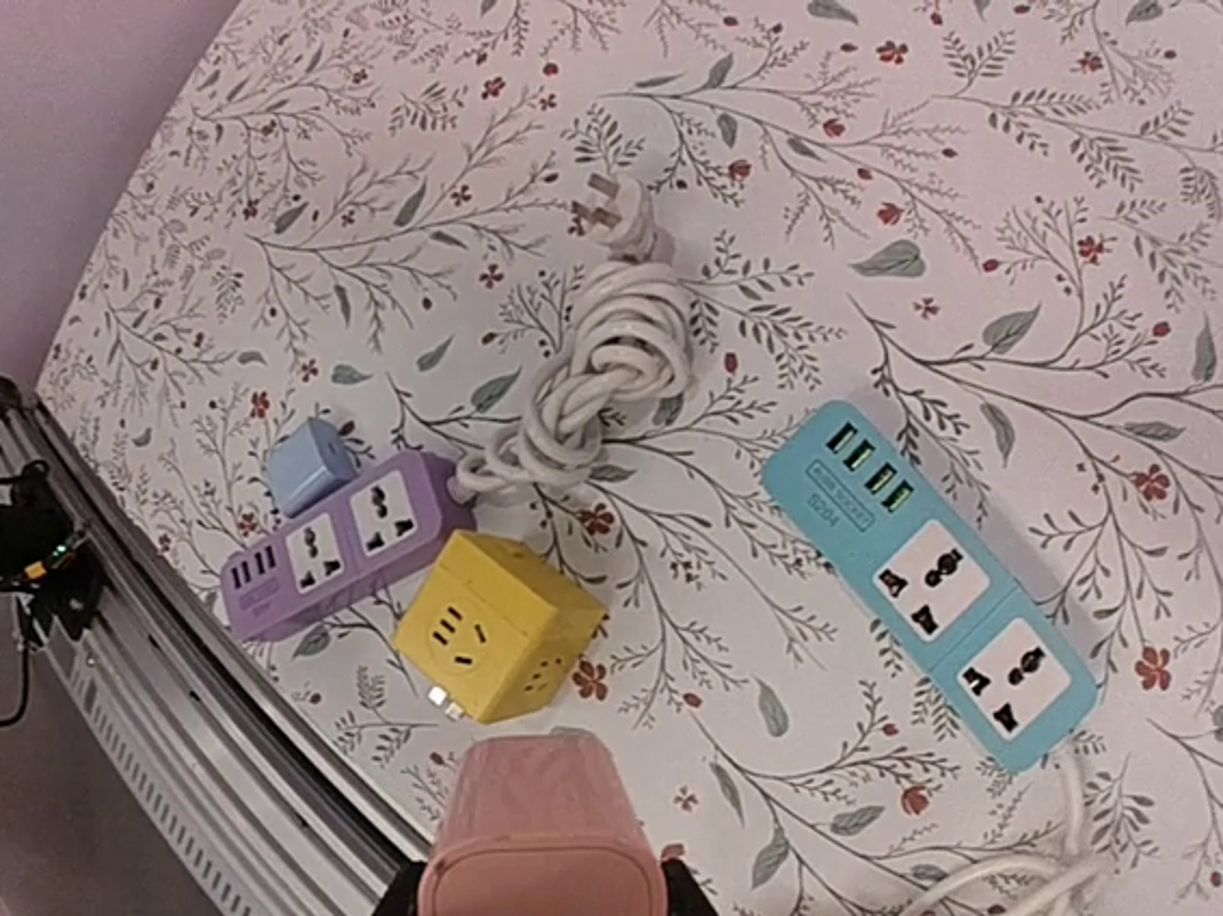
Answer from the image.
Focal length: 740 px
Horizontal move in the image needed to bring the light blue plug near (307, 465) to the teal power strip near (908, 556): right.
With the camera unmoved, the horizontal direction the purple power strip near (385, 528) must move in to be centred is right.
Judged by distance to the camera, the light blue plug versus the teal power strip near (908, 556) is farther.
